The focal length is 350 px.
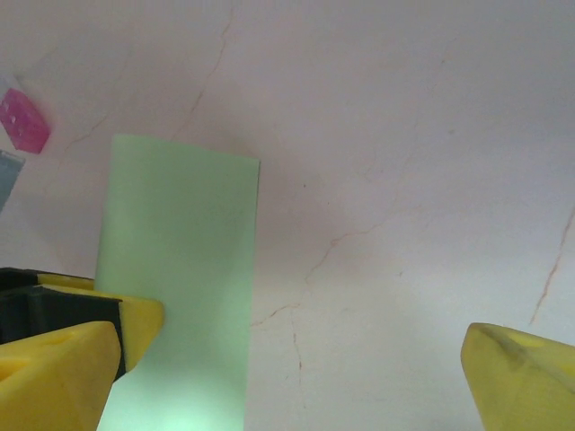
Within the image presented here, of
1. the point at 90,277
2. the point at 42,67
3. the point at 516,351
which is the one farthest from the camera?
the point at 42,67

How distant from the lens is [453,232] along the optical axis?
0.180 metres

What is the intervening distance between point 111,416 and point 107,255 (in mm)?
96

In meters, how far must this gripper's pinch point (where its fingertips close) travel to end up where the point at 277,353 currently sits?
0.136

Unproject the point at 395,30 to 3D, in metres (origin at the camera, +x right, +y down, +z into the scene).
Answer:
(0.066, -0.110, 0.209)

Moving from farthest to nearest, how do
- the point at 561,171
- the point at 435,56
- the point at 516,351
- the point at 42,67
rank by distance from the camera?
the point at 42,67 → the point at 435,56 → the point at 561,171 → the point at 516,351

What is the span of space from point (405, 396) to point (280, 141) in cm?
16.8

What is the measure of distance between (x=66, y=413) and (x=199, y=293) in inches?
6.21

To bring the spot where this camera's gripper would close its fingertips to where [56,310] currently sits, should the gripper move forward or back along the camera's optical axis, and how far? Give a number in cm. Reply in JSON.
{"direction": "forward", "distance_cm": 5.7}

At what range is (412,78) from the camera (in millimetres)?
200

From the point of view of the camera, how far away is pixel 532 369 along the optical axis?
0.069 meters

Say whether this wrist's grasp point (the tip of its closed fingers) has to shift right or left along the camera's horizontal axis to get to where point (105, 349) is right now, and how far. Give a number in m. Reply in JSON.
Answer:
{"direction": "left", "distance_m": 0.047}

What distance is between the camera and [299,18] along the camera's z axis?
0.803 feet

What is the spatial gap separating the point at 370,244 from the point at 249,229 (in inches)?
3.33

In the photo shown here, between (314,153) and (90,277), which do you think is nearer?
(314,153)

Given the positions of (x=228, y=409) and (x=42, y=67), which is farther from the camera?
(x=42, y=67)

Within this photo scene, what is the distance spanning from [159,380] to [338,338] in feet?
0.373

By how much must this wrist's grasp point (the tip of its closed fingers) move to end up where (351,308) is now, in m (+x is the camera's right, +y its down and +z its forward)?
(0.036, 0.019, 0.106)

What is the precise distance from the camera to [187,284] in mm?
226

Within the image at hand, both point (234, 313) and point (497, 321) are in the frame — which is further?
point (234, 313)

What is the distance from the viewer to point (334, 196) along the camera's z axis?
21.5cm

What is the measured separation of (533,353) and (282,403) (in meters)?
0.173

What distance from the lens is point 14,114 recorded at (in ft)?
1.295

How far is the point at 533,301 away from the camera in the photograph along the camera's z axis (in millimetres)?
159

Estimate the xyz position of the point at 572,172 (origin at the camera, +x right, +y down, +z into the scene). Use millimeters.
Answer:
(130, -19, 158)

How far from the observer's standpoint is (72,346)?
0.077 m

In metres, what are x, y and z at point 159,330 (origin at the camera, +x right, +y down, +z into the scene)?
(-0.078, 0.071, 0.217)
